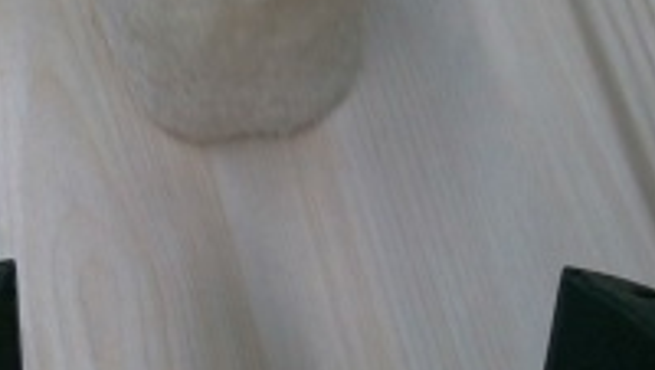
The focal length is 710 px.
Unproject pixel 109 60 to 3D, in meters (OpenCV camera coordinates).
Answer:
(-0.057, -0.032, 0.182)

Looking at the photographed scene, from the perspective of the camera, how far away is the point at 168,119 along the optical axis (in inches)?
6.83

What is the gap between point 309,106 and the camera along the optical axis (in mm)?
177

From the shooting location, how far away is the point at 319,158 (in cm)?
18.1

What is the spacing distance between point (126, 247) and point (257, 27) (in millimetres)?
69

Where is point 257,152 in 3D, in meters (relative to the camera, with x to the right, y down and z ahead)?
(-0.018, -0.008, 0.180)

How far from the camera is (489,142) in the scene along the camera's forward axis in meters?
0.188

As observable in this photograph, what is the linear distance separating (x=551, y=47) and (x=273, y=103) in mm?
78

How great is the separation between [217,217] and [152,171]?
0.020 metres

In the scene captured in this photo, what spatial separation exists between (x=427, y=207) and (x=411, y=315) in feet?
0.089

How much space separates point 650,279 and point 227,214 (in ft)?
0.336

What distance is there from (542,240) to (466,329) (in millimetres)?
29

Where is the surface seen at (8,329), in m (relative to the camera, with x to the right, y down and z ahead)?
(-0.041, 0.018, 0.085)

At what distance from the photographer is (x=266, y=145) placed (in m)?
0.181

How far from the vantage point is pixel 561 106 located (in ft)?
0.632

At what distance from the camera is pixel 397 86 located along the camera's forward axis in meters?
0.189

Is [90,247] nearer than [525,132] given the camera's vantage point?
Yes

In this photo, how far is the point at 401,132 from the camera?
0.186 m

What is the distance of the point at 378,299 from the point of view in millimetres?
174
